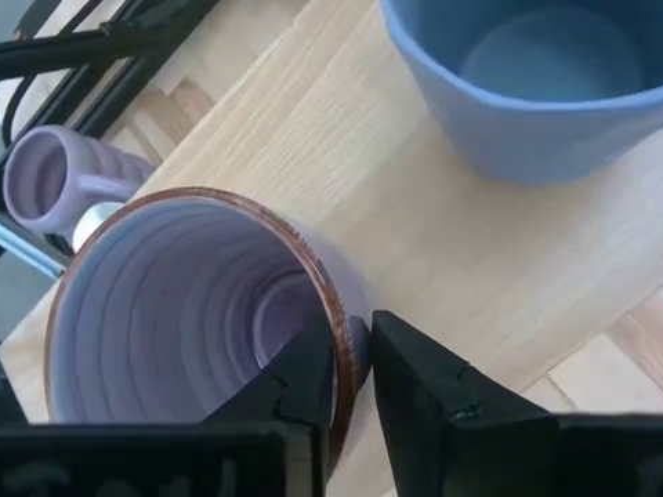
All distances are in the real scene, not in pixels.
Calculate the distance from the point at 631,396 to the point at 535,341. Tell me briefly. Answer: That's roughly 16.5 cm.
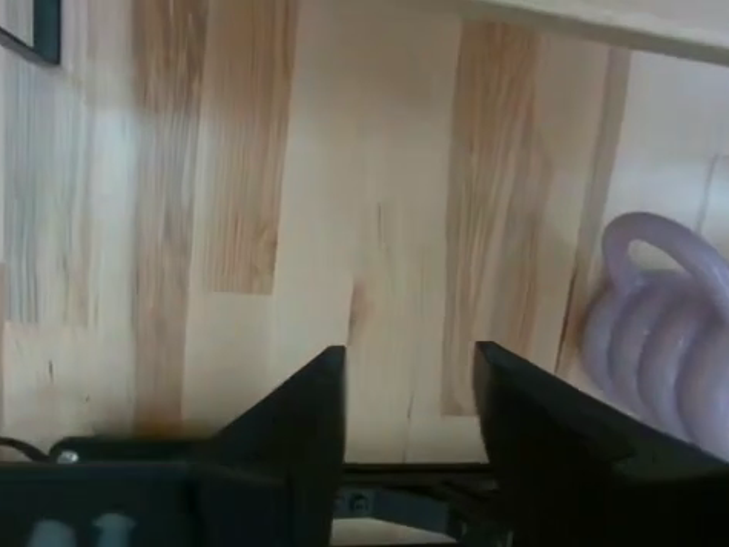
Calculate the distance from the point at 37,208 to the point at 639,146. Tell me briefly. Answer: That's roughly 33.5 cm.
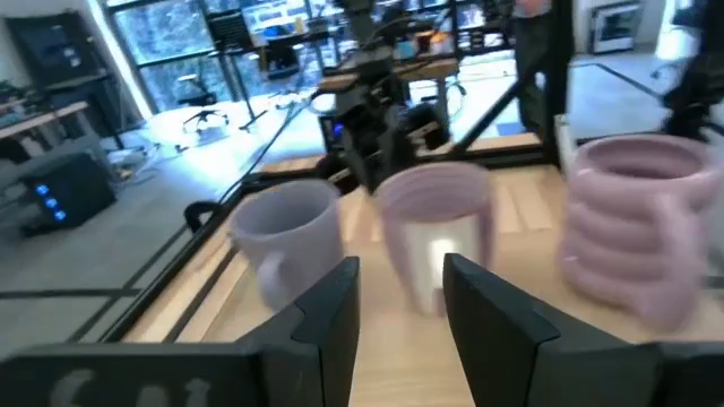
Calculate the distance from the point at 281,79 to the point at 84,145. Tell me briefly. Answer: That's roughly 234.7 cm.
